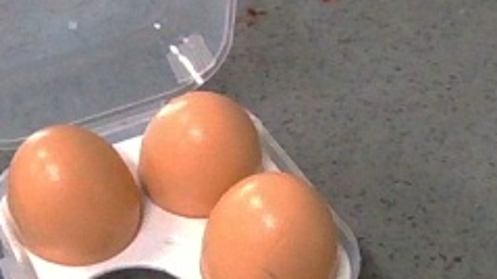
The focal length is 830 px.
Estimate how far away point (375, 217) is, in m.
0.32
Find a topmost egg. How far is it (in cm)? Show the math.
Pixel: (202, 142)
Edge pixels: (148, 193), (243, 109)
Size in pixels = √((243 - 148)² + (193 - 109)²) = 127 px
True size ≈ 4.3 cm
Distance from the camera = focal length · true size / size in pixels = 830 · 4.3 / 127 = 28.1 cm
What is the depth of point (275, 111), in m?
0.37
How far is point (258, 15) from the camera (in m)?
0.43
